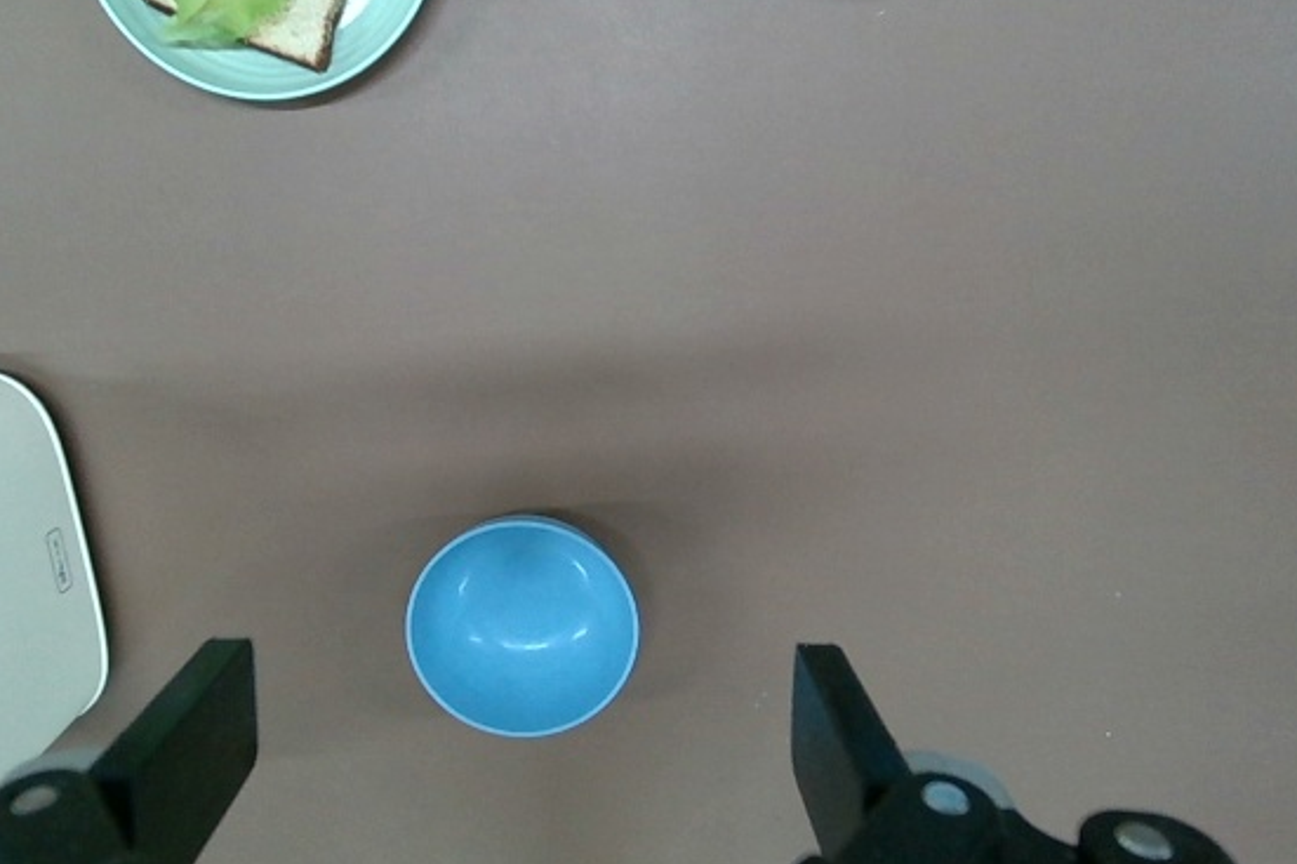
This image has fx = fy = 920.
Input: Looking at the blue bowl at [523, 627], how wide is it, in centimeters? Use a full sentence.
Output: Edge to edge, the blue bowl at [523, 627] spans 13.1 centimeters.
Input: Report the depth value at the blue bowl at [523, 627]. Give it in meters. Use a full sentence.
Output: Looking through the camera, the blue bowl at [523, 627] is about 0.570 meters away.
